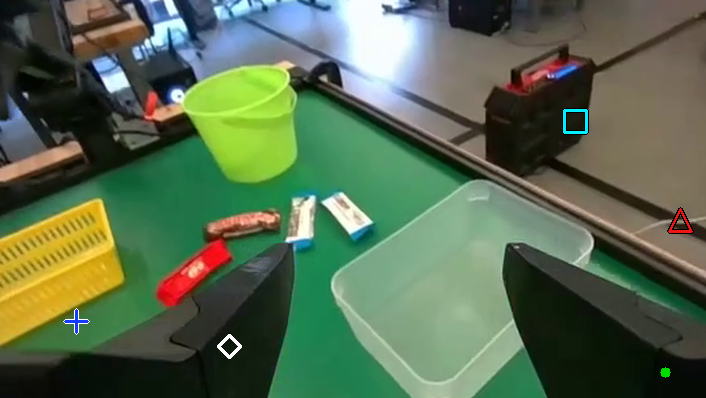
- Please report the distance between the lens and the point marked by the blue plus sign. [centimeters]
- 39.3 cm
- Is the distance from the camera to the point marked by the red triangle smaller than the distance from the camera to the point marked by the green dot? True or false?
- false
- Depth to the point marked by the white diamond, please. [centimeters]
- 6.6 cm
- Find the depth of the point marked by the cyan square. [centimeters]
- 152.4 cm
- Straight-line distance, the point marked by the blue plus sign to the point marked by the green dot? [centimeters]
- 46.0 cm
